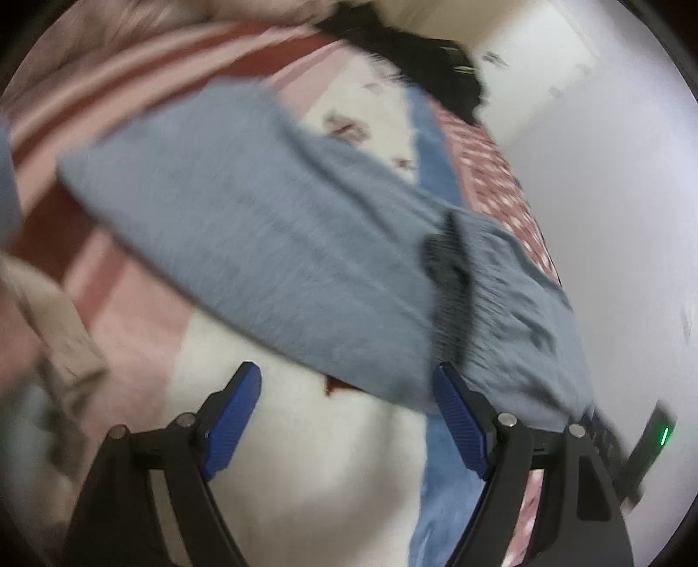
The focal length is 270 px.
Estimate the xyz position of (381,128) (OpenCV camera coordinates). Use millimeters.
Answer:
(44, -208, 288)

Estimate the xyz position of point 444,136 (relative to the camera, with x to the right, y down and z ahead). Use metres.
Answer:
(0.177, -0.286, 0.403)

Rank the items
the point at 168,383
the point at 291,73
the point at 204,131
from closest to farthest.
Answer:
1. the point at 168,383
2. the point at 204,131
3. the point at 291,73

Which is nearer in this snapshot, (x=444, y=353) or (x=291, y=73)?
(x=444, y=353)

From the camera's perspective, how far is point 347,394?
0.129 m

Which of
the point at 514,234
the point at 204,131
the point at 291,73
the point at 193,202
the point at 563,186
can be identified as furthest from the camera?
the point at 563,186

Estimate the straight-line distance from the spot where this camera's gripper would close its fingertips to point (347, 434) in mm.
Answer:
36

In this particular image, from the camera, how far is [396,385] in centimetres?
14.0

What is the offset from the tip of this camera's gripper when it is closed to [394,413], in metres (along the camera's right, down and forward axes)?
(0.026, 0.031, 0.005)

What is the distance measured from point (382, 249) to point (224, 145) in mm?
132

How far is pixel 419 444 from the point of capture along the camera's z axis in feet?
0.435

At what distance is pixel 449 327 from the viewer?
0.522 feet

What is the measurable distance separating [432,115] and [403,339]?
0.538 m

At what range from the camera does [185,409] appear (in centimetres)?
9.0

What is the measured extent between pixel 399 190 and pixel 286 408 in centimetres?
19.8

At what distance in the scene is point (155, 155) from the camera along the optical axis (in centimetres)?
12.0

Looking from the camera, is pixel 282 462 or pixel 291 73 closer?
pixel 282 462

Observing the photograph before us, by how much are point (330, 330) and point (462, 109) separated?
2.550 ft

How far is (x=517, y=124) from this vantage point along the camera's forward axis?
1833mm

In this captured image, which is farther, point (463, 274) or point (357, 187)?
point (357, 187)

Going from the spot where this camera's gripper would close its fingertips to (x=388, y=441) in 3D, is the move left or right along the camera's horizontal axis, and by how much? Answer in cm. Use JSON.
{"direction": "right", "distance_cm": 2.2}

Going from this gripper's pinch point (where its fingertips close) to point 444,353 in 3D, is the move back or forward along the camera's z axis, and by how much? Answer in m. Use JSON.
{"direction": "forward", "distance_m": 0.022}

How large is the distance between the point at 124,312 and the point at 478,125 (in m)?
1.015

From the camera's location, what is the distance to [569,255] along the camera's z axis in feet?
4.340

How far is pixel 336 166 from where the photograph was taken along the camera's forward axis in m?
0.196

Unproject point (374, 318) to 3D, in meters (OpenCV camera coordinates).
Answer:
(0.015, 0.013, 0.145)

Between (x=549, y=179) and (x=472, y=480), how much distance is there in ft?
7.722
